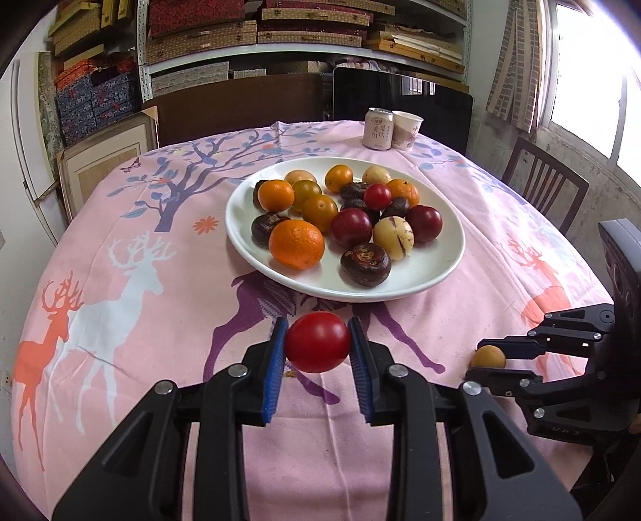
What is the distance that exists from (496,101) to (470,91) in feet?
0.850

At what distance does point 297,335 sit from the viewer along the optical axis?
0.106 m

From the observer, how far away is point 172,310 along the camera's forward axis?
7.29 inches

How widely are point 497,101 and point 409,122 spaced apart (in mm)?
1240

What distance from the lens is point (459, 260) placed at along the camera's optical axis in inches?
7.63

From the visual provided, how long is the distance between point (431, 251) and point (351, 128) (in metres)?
0.507

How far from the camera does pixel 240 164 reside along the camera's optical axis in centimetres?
41.1

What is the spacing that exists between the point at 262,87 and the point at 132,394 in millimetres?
1236

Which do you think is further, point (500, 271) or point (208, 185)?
point (208, 185)

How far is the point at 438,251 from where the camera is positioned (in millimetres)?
237

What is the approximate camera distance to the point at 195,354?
16.1 centimetres

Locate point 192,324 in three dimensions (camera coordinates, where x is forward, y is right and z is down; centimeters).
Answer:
(17.9, -10.2, 4.9)

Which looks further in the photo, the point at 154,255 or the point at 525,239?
the point at 525,239

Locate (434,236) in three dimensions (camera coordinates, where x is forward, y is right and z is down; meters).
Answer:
(0.236, 0.122, -0.029)

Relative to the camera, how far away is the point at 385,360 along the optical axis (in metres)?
0.086

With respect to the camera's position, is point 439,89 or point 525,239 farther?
point 439,89

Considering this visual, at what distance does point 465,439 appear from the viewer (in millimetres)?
48
